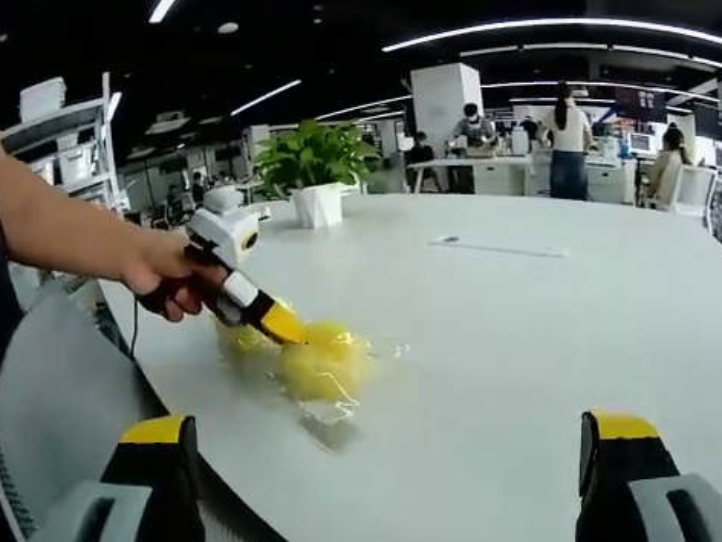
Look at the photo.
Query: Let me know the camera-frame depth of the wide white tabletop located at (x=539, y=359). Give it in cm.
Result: 27.2
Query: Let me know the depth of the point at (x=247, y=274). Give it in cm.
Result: 66.5
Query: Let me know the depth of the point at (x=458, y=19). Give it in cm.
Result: 305.1
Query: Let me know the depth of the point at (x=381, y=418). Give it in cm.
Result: 24.6
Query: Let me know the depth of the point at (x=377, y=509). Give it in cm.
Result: 16.6
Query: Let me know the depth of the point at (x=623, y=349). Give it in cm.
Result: 24.4
